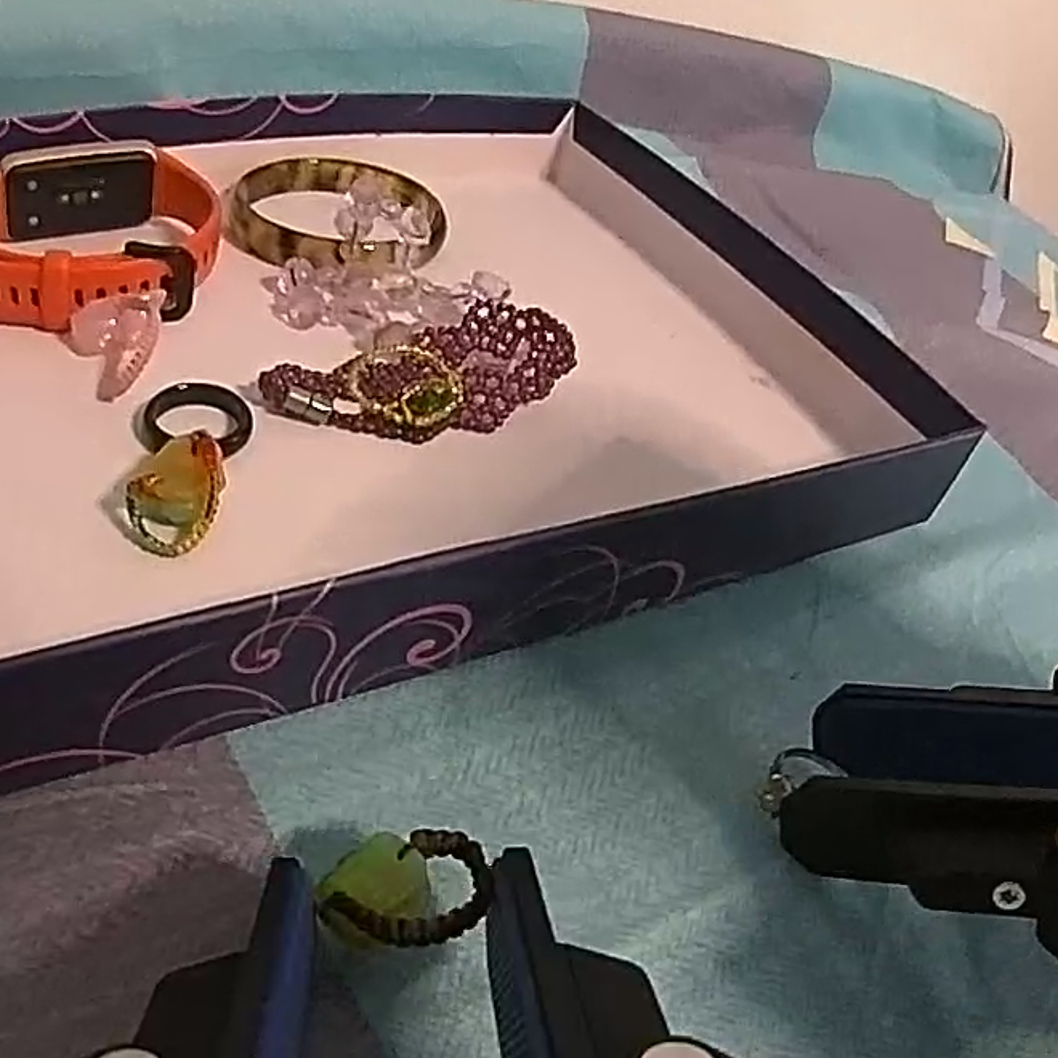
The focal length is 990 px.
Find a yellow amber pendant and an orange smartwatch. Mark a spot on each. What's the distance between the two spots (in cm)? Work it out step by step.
Yellow amber pendant: at (175, 492), depth ≈ 17.2 cm
Orange smartwatch: at (32, 196), depth ≈ 22.9 cm
Offset in the image plane ≈ 10.6 cm
Depth offset = 22.9 - 17.2 = 5.7 cm
Straight-line distance = √(offset in the image plane² + depth offset²) = √(10.6² + 5.7²) = 12.0 cm
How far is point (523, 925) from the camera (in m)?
0.10
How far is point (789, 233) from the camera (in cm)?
33.6
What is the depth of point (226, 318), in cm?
22.7
